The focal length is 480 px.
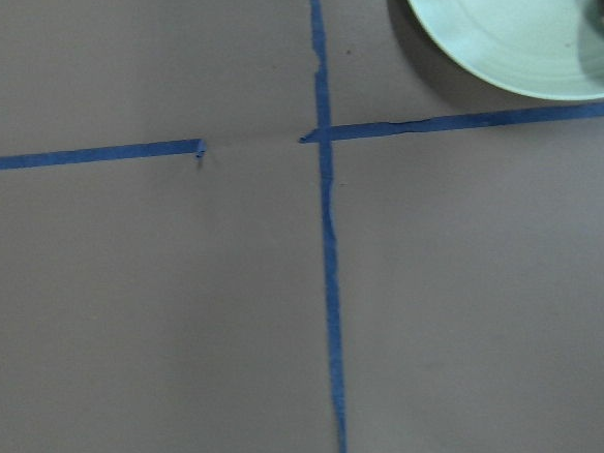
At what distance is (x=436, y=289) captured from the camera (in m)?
0.345

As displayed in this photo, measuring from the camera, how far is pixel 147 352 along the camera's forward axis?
0.368 metres

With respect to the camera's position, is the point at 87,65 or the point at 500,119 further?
the point at 87,65

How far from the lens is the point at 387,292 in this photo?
1.143 ft

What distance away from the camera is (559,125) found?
33.3 cm

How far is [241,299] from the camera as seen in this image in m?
0.360

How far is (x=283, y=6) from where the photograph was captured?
351 mm

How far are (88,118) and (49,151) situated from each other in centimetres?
4.1

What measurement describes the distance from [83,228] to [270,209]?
5.77 inches

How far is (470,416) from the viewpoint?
34.4 cm

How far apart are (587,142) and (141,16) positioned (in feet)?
1.113

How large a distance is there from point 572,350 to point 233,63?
0.320 m

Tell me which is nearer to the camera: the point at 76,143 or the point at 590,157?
the point at 590,157

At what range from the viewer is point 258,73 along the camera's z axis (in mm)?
354

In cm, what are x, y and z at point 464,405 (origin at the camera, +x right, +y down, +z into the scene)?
(11.7, 12.9, 34.4)

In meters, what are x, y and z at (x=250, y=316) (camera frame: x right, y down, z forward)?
(-0.038, 0.068, 0.359)

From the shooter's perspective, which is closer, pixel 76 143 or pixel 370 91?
pixel 370 91

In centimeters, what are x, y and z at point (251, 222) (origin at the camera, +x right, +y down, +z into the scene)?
(-3.7, -0.3, 35.7)

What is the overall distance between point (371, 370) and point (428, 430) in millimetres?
59

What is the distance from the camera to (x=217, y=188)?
0.359 m

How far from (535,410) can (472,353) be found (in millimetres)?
59
